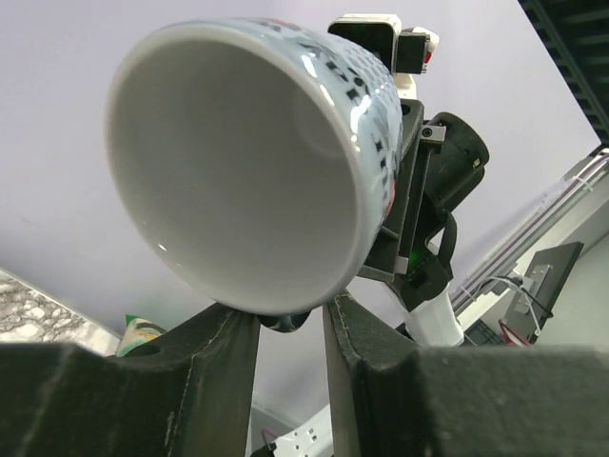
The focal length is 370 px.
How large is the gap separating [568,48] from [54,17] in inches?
98.41

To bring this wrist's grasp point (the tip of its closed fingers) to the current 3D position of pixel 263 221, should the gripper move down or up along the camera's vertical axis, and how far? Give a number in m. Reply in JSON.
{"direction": "up", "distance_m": 0.022}

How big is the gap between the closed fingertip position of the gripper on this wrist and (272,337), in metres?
0.72

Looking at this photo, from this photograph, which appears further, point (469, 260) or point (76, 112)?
point (469, 260)

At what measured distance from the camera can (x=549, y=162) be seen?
758 mm

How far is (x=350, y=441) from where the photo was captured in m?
0.07

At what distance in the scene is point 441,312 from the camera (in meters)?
0.38

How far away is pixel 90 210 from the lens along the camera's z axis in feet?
2.21

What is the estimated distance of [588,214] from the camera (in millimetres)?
2553

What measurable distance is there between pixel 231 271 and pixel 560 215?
2.897 ft

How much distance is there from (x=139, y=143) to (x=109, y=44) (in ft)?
2.07

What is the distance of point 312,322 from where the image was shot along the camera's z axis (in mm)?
842

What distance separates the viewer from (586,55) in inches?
79.23

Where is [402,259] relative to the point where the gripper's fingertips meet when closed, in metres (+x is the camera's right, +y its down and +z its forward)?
(0.061, -0.004, 0.064)

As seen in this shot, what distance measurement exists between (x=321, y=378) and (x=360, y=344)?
2.915ft

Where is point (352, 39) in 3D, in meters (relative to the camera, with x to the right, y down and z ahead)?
(0.028, -0.119, 0.227)

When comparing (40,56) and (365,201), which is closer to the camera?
(365,201)

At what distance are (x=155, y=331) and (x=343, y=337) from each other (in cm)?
68.4

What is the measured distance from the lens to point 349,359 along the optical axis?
7.0 centimetres

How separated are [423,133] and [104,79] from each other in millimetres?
591

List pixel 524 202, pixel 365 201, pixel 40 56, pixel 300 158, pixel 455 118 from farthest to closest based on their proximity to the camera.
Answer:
pixel 524 202 → pixel 40 56 → pixel 455 118 → pixel 300 158 → pixel 365 201

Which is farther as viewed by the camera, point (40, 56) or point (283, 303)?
point (40, 56)

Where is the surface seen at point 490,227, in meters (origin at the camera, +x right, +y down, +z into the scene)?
(0.392, -0.013, 0.792)

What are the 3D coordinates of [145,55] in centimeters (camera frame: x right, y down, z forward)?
(-3.3, -3.6, 7.5)

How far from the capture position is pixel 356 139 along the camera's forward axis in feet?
0.22

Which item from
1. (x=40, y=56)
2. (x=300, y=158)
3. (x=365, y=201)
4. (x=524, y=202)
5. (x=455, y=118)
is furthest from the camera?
(x=524, y=202)

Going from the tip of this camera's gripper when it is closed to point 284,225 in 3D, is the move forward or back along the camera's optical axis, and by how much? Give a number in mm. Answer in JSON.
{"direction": "back", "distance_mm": 33}
